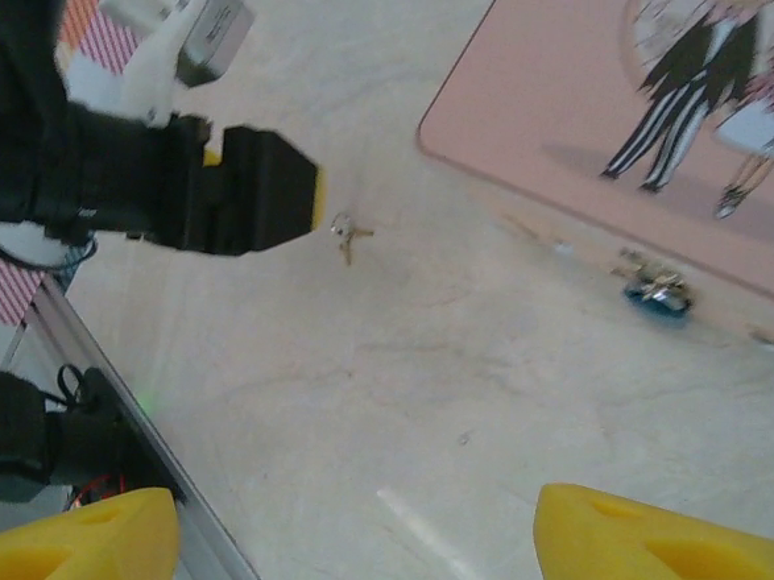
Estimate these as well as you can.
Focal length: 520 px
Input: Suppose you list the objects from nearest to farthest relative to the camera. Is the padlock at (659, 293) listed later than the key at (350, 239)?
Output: no
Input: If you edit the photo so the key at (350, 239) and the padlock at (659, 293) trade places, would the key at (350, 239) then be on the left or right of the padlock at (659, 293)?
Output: right
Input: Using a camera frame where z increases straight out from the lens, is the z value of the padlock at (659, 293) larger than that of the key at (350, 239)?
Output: no
